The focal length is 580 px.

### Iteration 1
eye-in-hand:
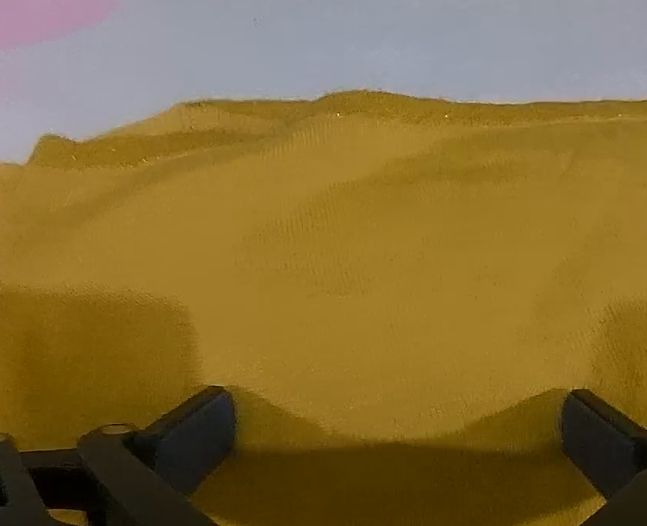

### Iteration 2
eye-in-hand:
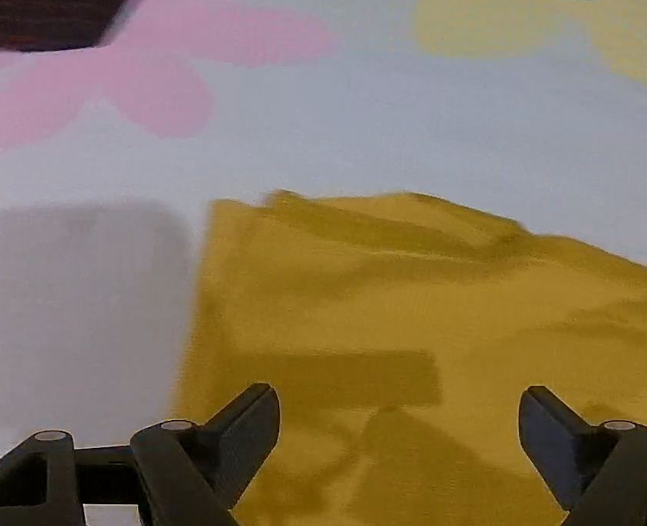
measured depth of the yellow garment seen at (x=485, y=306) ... 9.0 inches
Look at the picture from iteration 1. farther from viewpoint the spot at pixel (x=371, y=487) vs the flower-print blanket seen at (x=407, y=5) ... The flower-print blanket seen at (x=407, y=5)
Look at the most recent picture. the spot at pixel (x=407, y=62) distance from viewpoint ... 12.3 inches
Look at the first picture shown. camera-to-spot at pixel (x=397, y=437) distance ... 5.7 inches
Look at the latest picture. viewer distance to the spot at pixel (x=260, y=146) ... 10.9 inches
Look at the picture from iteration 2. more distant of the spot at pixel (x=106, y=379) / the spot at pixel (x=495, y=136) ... The spot at pixel (x=495, y=136)
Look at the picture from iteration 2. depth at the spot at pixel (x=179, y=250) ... 9.7 inches
